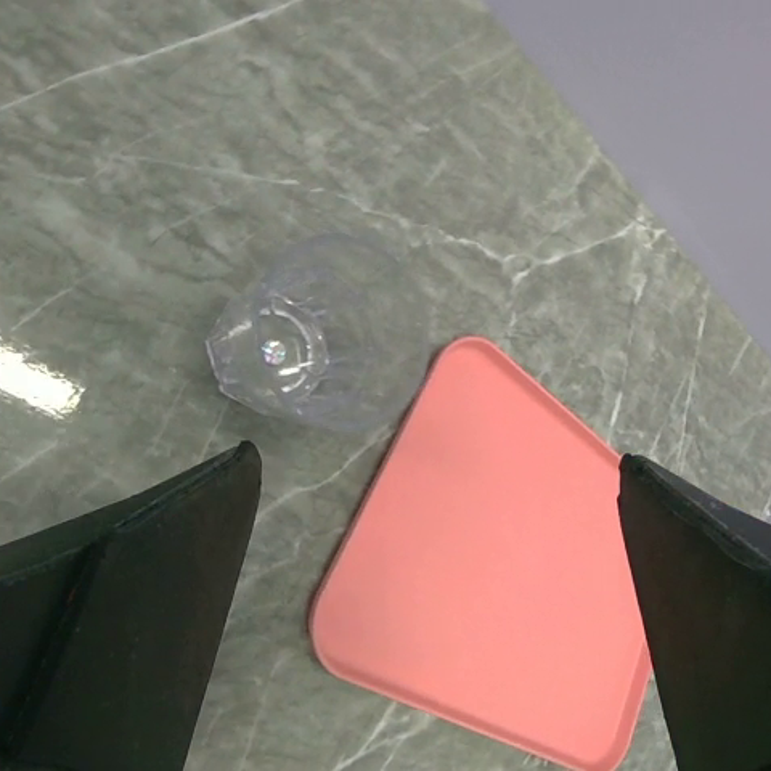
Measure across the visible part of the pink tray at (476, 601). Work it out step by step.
Physical size ≈ 22.2 cm
Edges: (453, 720), (573, 415)
Size in pixels = √((573 − 453)² + (720 − 415)²) = 328 px
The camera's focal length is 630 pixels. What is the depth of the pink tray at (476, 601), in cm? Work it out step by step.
Depth = focal length × physical size ÷ size in pixels = 630 × 22.2 ÷ 328 = 42.6 cm
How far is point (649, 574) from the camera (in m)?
0.12
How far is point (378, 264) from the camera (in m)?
0.38
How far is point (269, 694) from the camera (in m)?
0.33
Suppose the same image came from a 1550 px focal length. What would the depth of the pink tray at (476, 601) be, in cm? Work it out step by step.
Depth = focal length × physical size ÷ size in pixels = 1550 × 22.2 ÷ 328 = 104.9 cm
